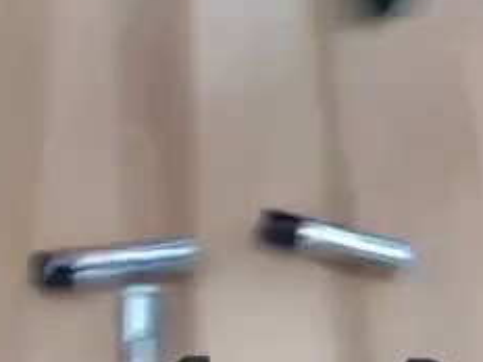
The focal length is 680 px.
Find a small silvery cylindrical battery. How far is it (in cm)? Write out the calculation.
Position in the image: (296, 234)
Endpoints: (259, 224), (412, 261)
Apparent size = sqrt((412 - 259)**2 + (261 - 224)**2) = 157 px
Actual size ~ 4.6 cm
Depth = focal length * actual size / apparent size = 680 * 4.6 / 157 = 19.9 cm
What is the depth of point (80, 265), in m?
0.185
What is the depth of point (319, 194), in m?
0.207
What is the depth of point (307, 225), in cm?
19.3
